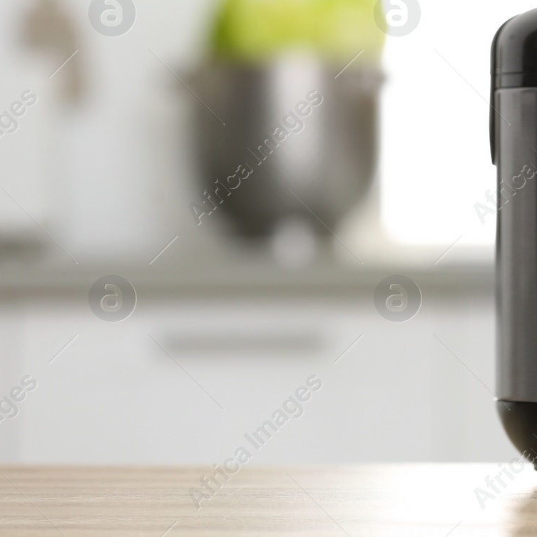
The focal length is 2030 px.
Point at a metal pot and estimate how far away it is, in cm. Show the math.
Pixel: (285, 141)
Edges: (198, 166), (376, 114)
Span in the image = √((376 − 198)² + (166 − 114)²) = 185 px
True span ≈ 22.6 cm
Distance from the camera = focal length × true span ÷ span in the image = 2030 × 22.6 ÷ 185 = 248.0 cm
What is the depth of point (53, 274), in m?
2.199
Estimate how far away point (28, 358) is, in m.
2.180
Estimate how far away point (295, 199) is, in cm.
246.3
